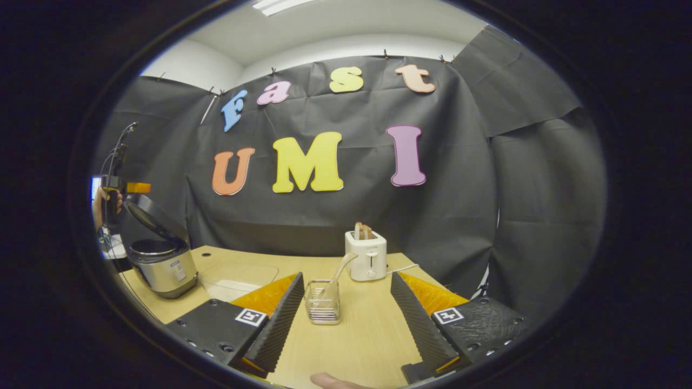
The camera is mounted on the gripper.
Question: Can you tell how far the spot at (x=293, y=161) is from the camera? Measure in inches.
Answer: 32.3

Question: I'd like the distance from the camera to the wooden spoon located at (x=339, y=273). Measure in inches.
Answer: 15.7

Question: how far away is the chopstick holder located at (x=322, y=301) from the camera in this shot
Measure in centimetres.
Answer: 32.2

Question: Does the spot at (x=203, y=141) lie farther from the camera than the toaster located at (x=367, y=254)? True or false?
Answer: true

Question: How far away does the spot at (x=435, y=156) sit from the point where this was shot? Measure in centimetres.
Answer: 70.2

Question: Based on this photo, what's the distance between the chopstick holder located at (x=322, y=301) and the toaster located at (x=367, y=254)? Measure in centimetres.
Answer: 26.1

